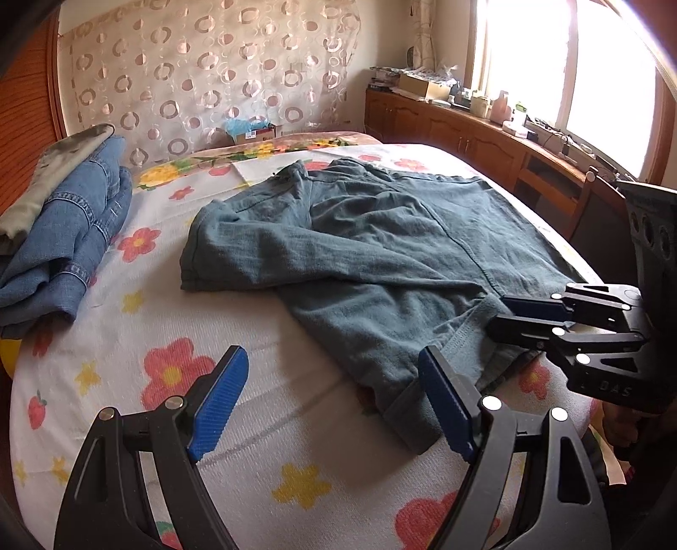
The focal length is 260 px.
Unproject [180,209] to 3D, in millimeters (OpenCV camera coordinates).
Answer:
(-189, -97, 280)

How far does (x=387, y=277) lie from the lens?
18.7cm

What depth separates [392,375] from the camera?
5.30 inches

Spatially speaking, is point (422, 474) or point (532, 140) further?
point (532, 140)

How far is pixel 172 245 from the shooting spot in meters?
0.233

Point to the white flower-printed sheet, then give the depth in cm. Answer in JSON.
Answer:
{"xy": [116, 384], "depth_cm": 13.1}

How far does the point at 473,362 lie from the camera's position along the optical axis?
0.145 metres

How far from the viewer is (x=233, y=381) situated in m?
0.097

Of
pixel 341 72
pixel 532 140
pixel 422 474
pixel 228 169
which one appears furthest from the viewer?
pixel 341 72

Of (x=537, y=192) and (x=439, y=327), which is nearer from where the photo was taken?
(x=439, y=327)

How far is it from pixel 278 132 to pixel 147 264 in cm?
198.9

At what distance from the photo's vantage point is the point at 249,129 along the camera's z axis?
5.454 ft

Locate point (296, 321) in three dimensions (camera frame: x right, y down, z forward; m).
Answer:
(-0.024, 0.024, 0.178)

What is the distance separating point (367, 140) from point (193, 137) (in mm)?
1361

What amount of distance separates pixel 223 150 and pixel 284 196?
4.192ft

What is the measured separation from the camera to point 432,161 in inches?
16.01

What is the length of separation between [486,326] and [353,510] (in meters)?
0.145

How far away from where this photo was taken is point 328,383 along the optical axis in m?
0.149
